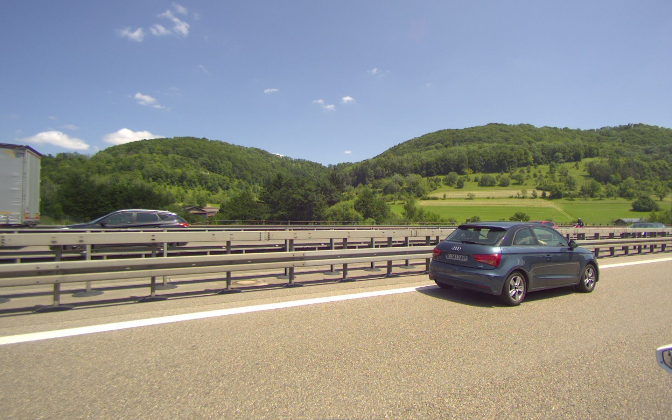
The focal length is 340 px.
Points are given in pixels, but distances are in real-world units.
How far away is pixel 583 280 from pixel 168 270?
26.2ft

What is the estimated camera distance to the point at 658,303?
20.0 feet

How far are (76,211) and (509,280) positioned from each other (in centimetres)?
1649

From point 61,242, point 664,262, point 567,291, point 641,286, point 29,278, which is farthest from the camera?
point 664,262

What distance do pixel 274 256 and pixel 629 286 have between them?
7742 mm

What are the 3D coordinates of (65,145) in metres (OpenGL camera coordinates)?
(-11.35, 2.69, -14.30)

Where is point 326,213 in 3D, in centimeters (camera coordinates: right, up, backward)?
(-266, -19, -7263)

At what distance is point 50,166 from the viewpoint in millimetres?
14091

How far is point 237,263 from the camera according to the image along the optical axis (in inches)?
255

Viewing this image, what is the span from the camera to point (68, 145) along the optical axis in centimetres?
1432

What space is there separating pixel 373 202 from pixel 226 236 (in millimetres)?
67286

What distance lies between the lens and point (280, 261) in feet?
22.6

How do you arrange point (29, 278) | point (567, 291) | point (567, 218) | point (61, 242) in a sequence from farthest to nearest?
point (567, 218) > point (567, 291) > point (61, 242) > point (29, 278)

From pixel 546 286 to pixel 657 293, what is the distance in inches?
81.6

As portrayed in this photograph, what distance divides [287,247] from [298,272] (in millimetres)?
790

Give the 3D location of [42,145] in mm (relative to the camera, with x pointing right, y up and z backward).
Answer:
(-12037, 2625, -14028)

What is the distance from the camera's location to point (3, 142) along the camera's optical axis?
44.0 ft

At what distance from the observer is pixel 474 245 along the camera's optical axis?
5.82m

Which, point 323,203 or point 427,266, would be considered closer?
point 427,266

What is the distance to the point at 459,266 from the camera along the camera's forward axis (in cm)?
580

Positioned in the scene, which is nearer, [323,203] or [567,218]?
[567,218]

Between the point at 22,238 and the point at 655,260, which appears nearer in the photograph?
the point at 22,238

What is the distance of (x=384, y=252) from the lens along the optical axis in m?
8.31
